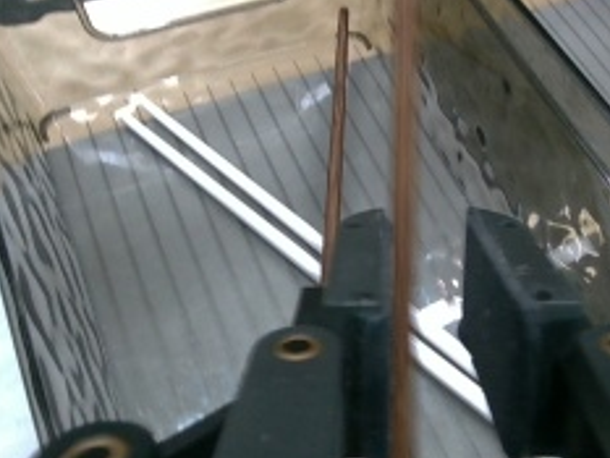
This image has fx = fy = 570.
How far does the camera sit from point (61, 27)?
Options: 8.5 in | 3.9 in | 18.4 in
8.5 in
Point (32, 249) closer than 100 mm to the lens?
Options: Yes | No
No
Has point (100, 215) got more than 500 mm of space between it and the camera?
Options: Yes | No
No
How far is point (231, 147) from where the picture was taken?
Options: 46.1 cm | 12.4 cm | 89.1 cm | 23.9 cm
23.9 cm
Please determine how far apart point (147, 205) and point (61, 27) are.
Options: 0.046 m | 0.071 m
0.071 m
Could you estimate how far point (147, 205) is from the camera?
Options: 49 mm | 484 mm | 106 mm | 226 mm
226 mm
